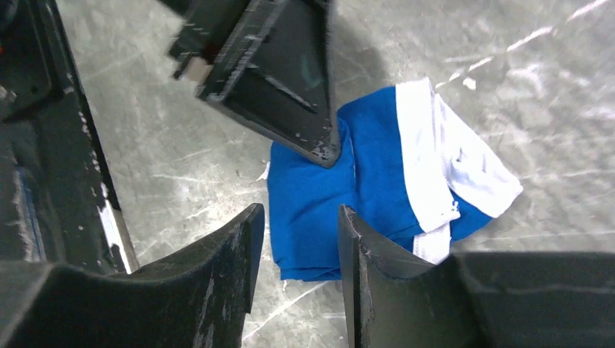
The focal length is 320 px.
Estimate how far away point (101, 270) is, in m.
0.219
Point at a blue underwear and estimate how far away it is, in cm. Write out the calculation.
Location: (311, 188)
Edges: (271, 247), (479, 137)
Size in the image = sqrt((479 - 271)^2 + (247 - 137)^2) = 235 px
Real size: about 13.9 cm
Distance = focal length * real size / size in the image = 320 * 13.9 / 235 = 18.9 cm
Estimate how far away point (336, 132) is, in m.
0.172
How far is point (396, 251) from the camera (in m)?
0.088
